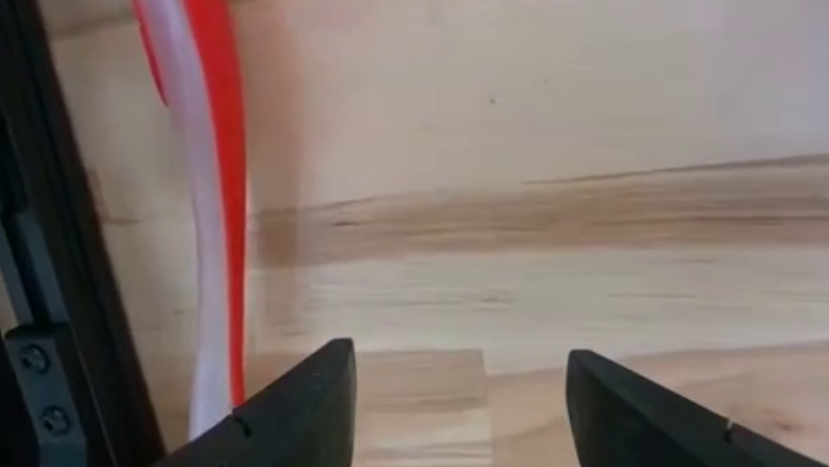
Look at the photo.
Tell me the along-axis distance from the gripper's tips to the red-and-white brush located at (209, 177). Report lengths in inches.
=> 2.8 inches
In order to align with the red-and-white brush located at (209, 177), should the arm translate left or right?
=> left
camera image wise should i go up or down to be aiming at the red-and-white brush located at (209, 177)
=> up
